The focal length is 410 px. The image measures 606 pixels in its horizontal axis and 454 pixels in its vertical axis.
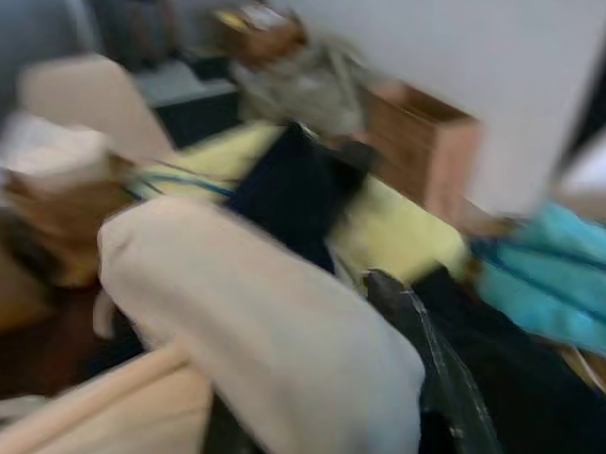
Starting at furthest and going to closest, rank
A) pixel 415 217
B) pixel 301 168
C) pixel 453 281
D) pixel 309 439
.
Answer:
pixel 415 217, pixel 453 281, pixel 301 168, pixel 309 439

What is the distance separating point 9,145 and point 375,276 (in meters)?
0.444

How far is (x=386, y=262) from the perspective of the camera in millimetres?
403

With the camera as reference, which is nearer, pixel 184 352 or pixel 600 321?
pixel 184 352

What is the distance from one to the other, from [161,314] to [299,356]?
0.025 m

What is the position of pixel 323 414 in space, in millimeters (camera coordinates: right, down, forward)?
(3, 30, 66)

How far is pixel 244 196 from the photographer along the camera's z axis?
0.941 feet

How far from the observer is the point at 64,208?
15.88 inches

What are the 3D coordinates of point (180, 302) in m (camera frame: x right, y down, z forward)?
(-0.021, 0.013, 0.071)

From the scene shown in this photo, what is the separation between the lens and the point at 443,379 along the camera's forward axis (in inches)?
2.74

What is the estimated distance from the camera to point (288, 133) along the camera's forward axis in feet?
0.957

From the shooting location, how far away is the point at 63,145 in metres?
0.420

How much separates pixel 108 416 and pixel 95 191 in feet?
1.290

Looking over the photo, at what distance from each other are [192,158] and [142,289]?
1.722 ft

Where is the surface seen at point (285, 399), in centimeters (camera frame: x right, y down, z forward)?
(-0.3, 2.8, 6.7)

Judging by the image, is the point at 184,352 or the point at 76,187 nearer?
the point at 184,352

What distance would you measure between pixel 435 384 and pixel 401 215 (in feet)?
1.306

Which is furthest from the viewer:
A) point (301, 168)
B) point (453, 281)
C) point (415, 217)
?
point (415, 217)

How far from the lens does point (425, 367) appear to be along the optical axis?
72mm

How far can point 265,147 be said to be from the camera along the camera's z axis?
0.292 metres

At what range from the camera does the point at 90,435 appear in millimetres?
72

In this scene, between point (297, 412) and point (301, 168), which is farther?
point (301, 168)

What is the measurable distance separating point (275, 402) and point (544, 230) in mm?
565
